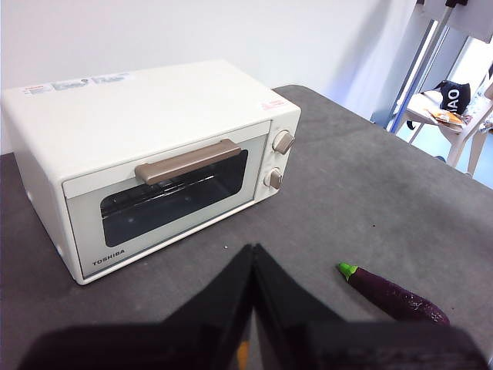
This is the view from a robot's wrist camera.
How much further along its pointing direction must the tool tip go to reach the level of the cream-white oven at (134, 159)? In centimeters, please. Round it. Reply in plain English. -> Depth-wise, along the approach, the cream-white oven at (134, 159) lies in front of the fingers by 27 centimeters.
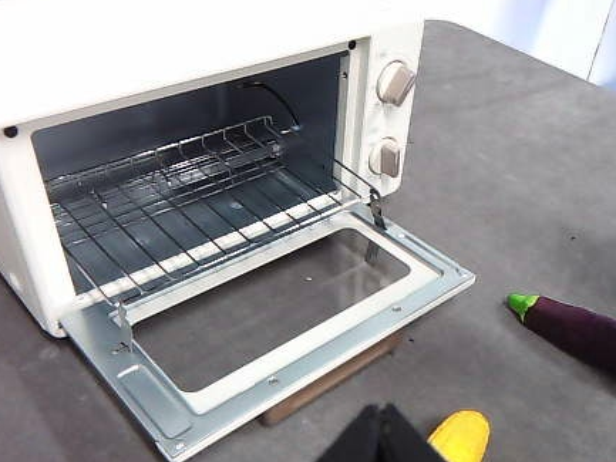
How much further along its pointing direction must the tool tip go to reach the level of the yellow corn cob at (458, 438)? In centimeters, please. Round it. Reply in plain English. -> Depth-wise, along the approach, the yellow corn cob at (458, 438) lies in front of the fingers by 27 centimeters.
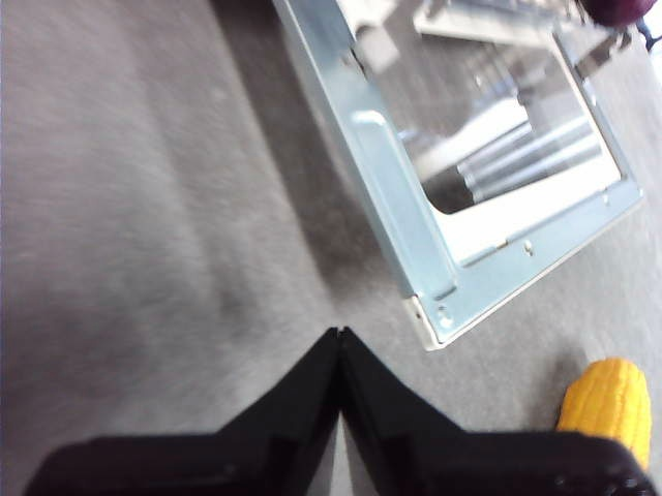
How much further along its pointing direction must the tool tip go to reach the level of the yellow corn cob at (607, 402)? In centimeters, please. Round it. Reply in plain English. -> Depth-wise, along the approach, the yellow corn cob at (607, 402) lies in front of the fingers by 10 centimeters.
